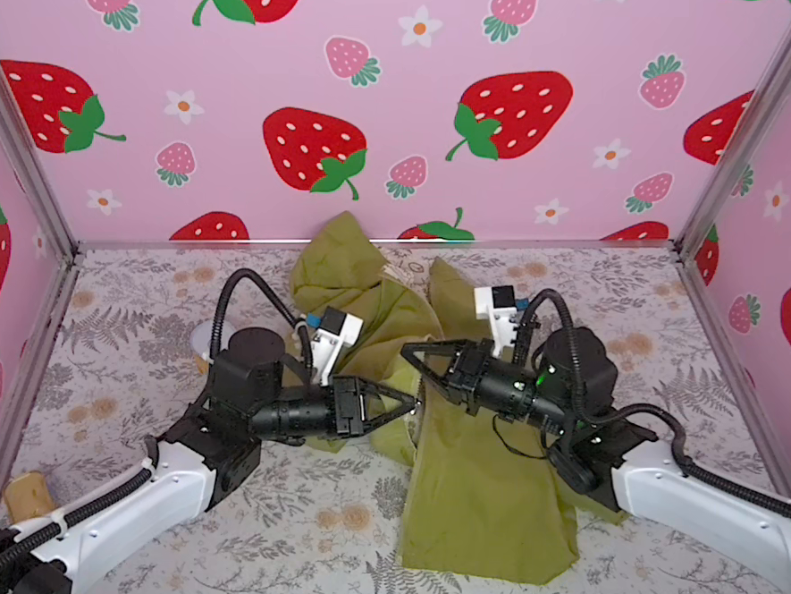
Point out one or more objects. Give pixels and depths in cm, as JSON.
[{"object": "small white-lidded can", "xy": [201, 343], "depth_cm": 102.5}]
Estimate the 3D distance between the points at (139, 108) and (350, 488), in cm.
68.7
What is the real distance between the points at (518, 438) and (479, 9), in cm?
61.4
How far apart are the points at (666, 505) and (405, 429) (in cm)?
38.1
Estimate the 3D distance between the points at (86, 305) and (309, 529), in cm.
57.1
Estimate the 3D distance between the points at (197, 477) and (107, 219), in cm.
78.4
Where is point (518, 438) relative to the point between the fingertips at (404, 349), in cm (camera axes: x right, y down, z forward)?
11.9, 9.4, -5.8
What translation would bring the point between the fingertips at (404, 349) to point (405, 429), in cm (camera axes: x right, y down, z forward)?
1.3, 11.9, 12.9
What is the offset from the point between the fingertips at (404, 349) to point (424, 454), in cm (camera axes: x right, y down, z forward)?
4.2, 15.6, 13.9
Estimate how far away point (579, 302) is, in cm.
116.0
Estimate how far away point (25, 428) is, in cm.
100.7
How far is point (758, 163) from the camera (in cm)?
109.2
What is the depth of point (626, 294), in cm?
116.9
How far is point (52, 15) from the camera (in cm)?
93.4
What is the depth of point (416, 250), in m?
1.250
